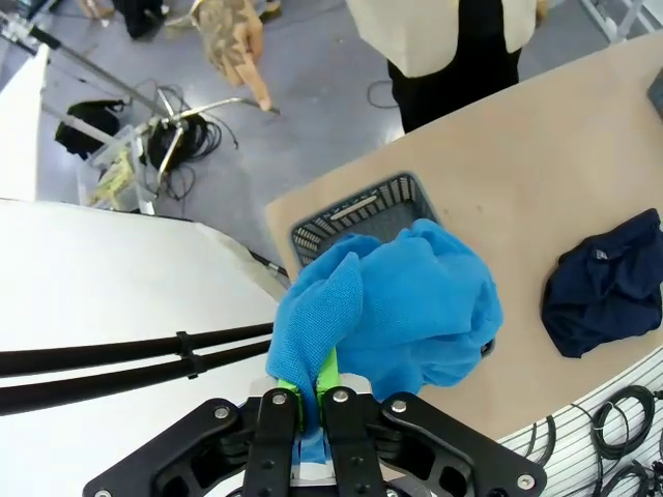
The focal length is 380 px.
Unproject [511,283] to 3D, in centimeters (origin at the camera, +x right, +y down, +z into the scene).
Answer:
(31.4, 5.5, 60.4)

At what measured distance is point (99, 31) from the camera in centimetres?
236.6

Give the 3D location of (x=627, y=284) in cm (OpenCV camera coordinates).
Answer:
(48.2, 5.3, 47.7)

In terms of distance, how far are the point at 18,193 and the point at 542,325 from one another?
1.635m

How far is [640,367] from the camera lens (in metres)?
0.622

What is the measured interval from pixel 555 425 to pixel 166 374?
0.771 m

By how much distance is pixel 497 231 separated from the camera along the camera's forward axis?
2.035 feet

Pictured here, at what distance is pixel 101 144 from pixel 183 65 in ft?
2.343

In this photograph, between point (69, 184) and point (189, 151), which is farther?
point (69, 184)

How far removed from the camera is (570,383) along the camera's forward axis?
1.806 feet

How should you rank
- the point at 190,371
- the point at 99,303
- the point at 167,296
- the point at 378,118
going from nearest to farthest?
the point at 190,371 < the point at 99,303 < the point at 167,296 < the point at 378,118

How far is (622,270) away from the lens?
1.644 feet

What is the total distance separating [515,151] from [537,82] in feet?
0.566

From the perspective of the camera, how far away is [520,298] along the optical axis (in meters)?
0.596

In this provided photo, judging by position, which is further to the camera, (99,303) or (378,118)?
(378,118)

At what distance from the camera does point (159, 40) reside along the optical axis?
6.888 feet

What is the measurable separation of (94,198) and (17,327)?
64.73 inches

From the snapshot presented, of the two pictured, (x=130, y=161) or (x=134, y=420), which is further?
(x=130, y=161)

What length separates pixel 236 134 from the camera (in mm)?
1805

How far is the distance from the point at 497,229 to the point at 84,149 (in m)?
2.324

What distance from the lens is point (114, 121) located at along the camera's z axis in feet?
6.743

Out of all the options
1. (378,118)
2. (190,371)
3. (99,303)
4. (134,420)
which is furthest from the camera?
(378,118)

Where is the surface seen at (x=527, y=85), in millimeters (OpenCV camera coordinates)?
(394, -333, 632)
